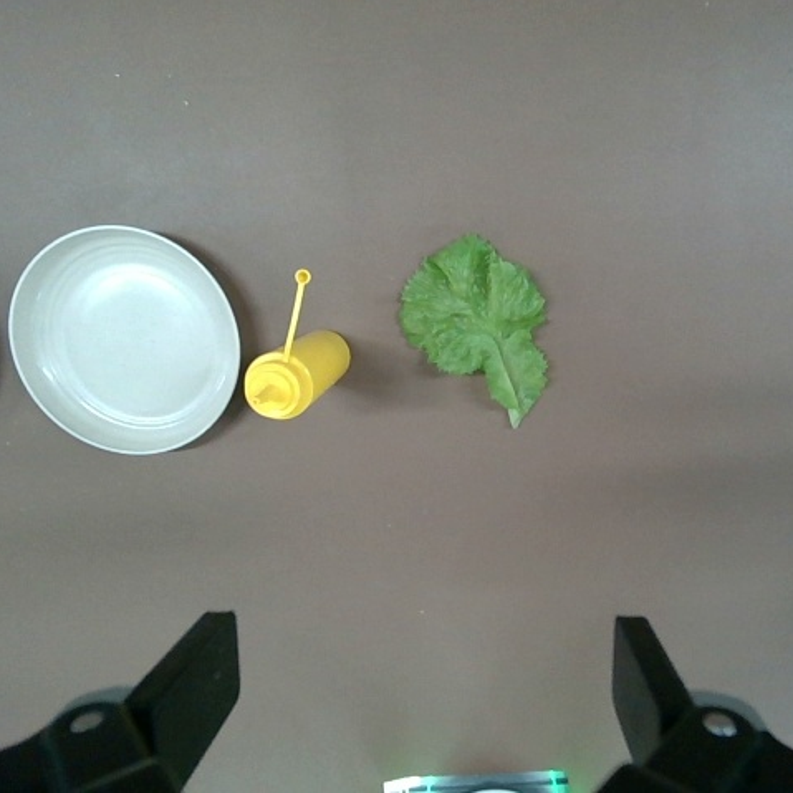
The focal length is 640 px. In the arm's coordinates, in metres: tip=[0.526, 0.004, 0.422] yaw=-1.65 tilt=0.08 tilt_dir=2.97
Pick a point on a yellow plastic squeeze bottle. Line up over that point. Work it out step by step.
Yellow plastic squeeze bottle: pixel (288, 378)
Where the gripper would land: (460, 374)
Gap right in the image: about -0.111 m
Gap up in the image: about 0.023 m
Image right, in the arm's axes = (cos(yaw), sin(yaw)) = (cos(-1.65), sin(-1.65)) = (-0.079, -0.997)
Image up, in the arm's axes = (-sin(yaw), cos(yaw)) = (0.997, -0.079)
Move = gap right * image right + gap up * image up = -0.111 * (-0.079, -0.997) + 0.023 * (0.997, -0.079) = (0.032, 0.109) m
Target = tip + move = (0.526, 0.004) + (0.032, 0.109) = (0.558, 0.113) m
Length of the move = sqrt(0.032^2 + 0.109^2) = 0.114 m
Already lined up (within 0.02 m)? 0.114 >= 0.02, so no
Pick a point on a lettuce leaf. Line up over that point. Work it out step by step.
Lettuce leaf: pixel (472, 305)
Where the gripper would land: (460, 374)
Gap right in the image: about 0.012 m
Gap up in the image: about 0.063 m
Image right, in the arm's axes = (cos(yaw), sin(yaw)) = (cos(-1.65), sin(-1.65)) = (-0.079, -0.997)
Image up, in the arm's axes = (-sin(yaw), cos(yaw)) = (0.997, -0.079)
Move = gap right * image right + gap up * image up = 0.012 * (-0.079, -0.997) + 0.063 * (0.997, -0.079) = (0.062, -0.017) m
Target = tip + move = (0.526, 0.004) + (0.062, -0.017) = (0.588, -0.013) m
Length of the move = sqrt(0.062^2 + (-0.017)^2) = 0.064 m
Already lined up (within 0.02 m)? 0.064 >= 0.02, so no
